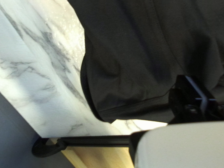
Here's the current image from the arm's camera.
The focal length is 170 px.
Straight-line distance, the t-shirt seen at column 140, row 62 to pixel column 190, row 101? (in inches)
2.7 inches
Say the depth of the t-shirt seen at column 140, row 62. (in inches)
6.6 inches
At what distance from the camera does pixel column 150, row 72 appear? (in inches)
6.8 inches
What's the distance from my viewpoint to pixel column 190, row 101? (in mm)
116 millimetres
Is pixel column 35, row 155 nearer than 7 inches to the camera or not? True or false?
false
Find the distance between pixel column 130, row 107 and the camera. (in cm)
21.5 centimetres
